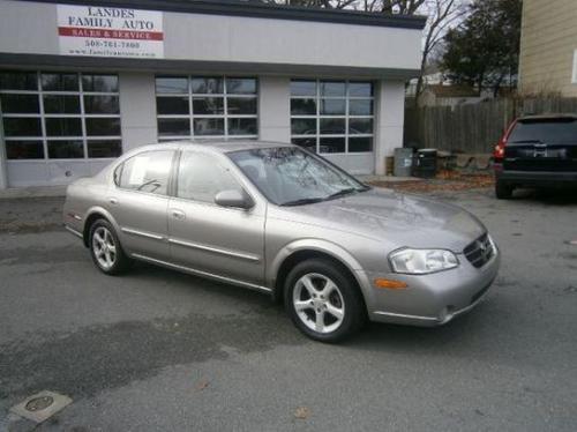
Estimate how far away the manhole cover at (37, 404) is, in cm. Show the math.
Endpoints: (24, 407), (53, 399)
Physical size ~ 19.5 cm
Size in the image = sqrt((53 - 24)**2 + (407 - 399)**2) = 30 px
Focal length ~ 530 px
Distance from the camera = focal length * physical size / size in the image = 530 * 19.5 / 30 = 344.5 cm
